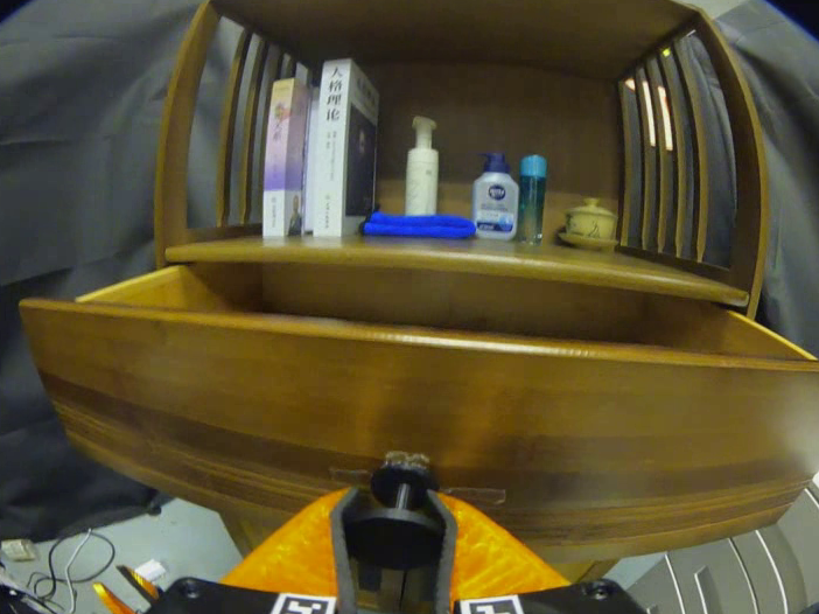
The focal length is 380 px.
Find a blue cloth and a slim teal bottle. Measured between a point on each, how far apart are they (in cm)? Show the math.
Blue cloth: pixel (385, 227), depth ≈ 43.1 cm
Slim teal bottle: pixel (530, 168), depth ≈ 44.1 cm
Difference in the image plane ≈ 22.1 cm
Depth difference = 44.1 - 43.1 = 1.0 cm
Straight-line distance = √(difference in the image plane² + depth difference²) = √(22.1² + 1.0²) = 22.1 cm
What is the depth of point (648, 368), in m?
0.13
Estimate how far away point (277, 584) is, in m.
0.08
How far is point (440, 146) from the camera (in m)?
0.53
